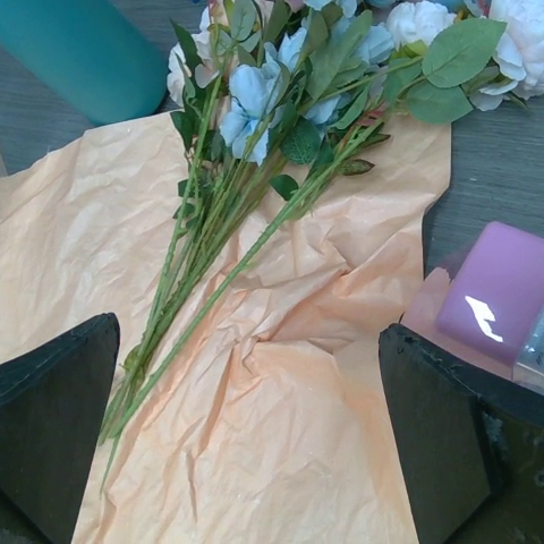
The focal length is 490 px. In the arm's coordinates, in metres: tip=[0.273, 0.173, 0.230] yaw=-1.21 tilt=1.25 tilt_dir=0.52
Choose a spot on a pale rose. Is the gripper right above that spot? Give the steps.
Pale rose: at (530, 48)
Spot straight below the gripper: (362, 381)
Offset right in the picture ≈ 0.119 m
Offset up in the picture ≈ 0.201 m
Picture right, in the arm's axes = (cos(yaw), sin(yaw)) = (cos(-1.21), sin(-1.21)) = (0.353, -0.936)
Picture up, in the arm's axes = (-sin(yaw), cos(yaw)) = (0.936, 0.353)
Move = offset right · picture right + offset up · picture up = 0.119 · (0.353, -0.936) + 0.201 · (0.936, 0.353) = (0.230, -0.040) m
Goal = tip + move = (0.273, 0.173) + (0.230, -0.040) = (0.503, 0.133) m
Distance to move = √(0.230² + (-0.040)²) = 0.233 m
Lined up (within 0.02 m)? 0.233 ≥ 0.02, so no
